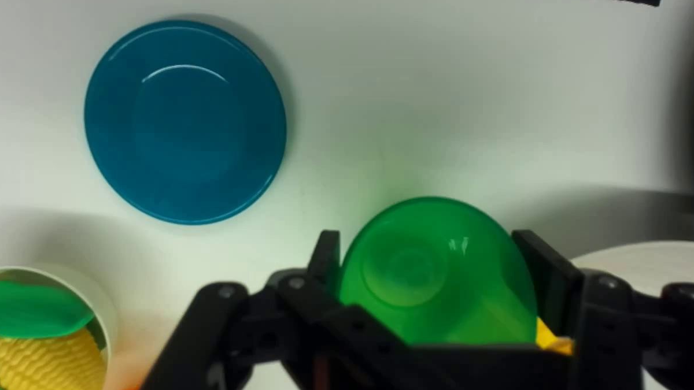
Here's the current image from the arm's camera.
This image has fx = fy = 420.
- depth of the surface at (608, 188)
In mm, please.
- About 227 mm
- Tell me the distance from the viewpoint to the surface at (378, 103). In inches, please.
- About 8.4 in
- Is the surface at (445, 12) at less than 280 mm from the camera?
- Yes
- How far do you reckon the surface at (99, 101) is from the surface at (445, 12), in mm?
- About 172 mm
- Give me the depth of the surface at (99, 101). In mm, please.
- About 203 mm
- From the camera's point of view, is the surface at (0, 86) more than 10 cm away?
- Yes
